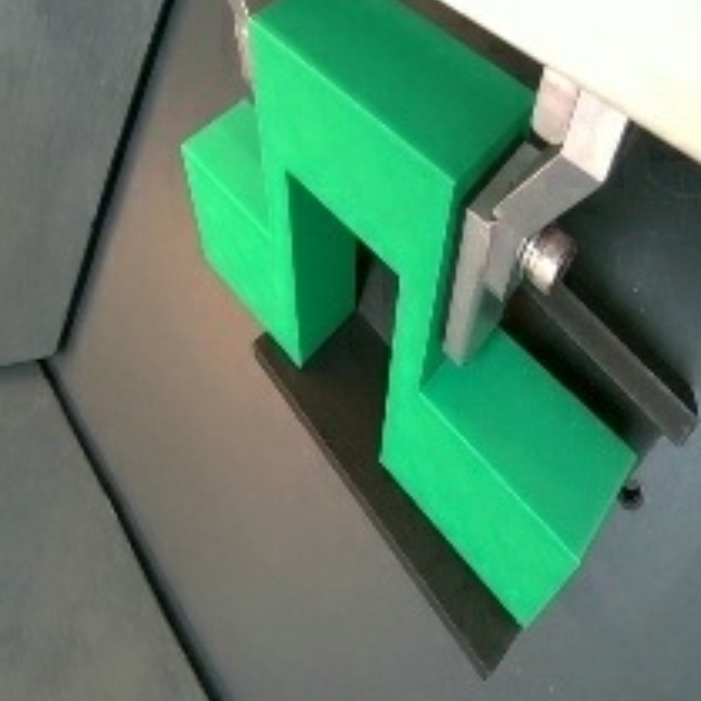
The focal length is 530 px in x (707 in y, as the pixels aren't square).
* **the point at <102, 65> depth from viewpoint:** 10.8 inches.
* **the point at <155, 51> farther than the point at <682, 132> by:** 8.5 inches.
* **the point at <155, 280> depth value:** 11.3 inches.
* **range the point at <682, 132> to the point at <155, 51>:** 11.1 inches.
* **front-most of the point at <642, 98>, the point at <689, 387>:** The point at <642, 98>.
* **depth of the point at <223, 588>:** 10.7 inches.
